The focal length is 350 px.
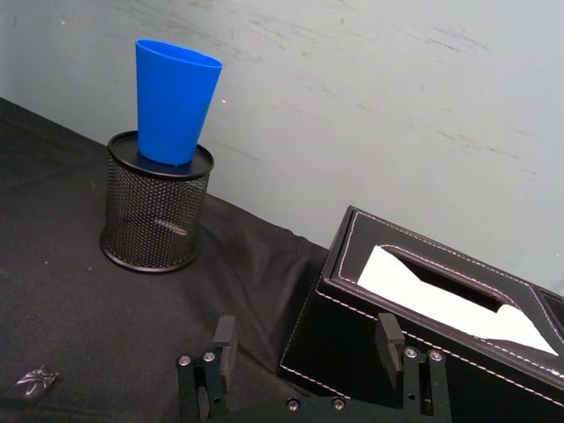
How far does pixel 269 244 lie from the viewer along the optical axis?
0.39 m

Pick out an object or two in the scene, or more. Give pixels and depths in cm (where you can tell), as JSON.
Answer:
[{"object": "blue cup", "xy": [174, 100], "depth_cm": 24.4}, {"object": "black tissue box", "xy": [423, 318], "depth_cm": 20.7}, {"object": "black wire-mesh pen holder", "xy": [156, 214]}]

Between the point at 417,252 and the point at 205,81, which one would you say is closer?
the point at 205,81

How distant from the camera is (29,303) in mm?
240

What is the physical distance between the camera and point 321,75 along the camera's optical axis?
0.63 metres

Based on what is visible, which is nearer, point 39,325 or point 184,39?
point 39,325

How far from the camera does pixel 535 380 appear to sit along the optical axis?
0.633ft

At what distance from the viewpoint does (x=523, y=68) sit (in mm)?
537

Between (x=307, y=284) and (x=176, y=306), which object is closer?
(x=176, y=306)

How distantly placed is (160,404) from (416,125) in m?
0.58

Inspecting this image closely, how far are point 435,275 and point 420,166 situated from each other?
42.9cm

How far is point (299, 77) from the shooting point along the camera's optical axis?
645 mm

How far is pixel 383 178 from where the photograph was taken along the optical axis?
67.0 centimetres

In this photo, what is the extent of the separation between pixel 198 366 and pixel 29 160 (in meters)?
0.38

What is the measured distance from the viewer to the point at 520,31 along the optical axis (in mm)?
521

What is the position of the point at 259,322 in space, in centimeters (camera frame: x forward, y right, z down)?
(28.8, -1.8, 9.2)

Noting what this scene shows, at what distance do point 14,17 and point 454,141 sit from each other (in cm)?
98.2

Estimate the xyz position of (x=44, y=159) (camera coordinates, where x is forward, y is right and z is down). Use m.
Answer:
(0.397, -0.274, -0.060)
